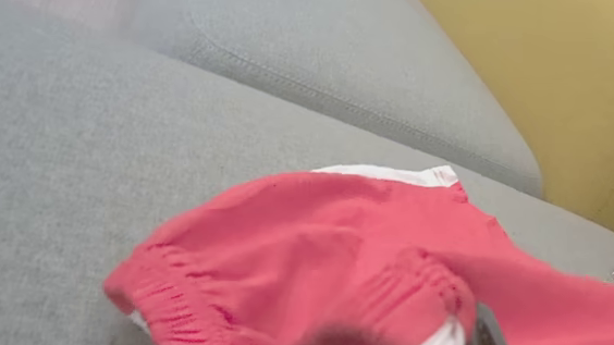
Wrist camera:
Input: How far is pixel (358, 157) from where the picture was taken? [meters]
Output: Roughly 0.419 m
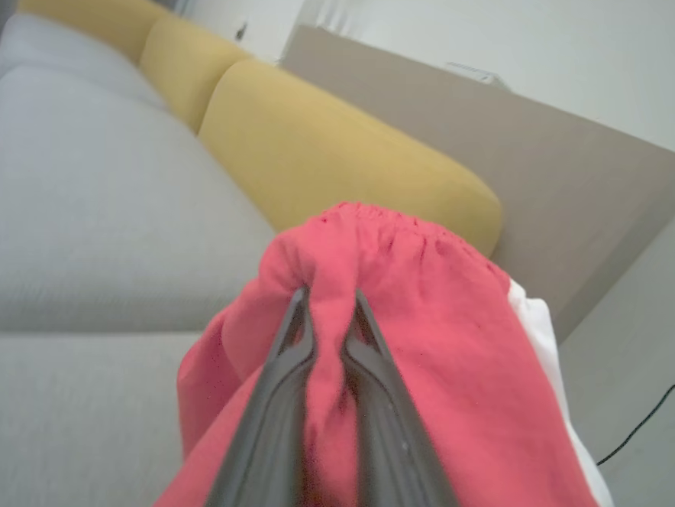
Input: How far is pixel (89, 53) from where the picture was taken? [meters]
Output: Roughly 1.608 m
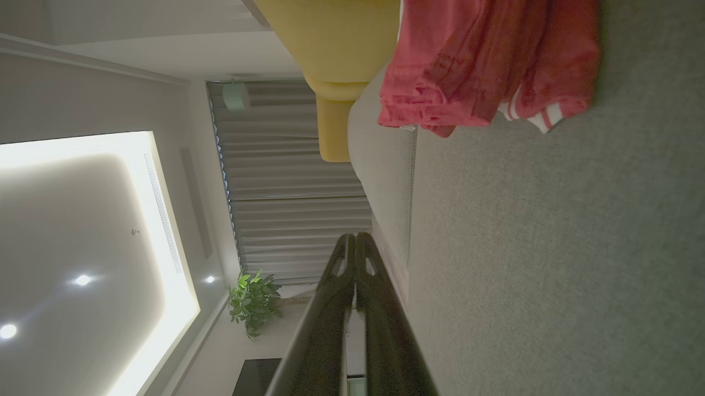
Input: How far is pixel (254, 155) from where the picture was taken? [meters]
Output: Roughly 3.655 m
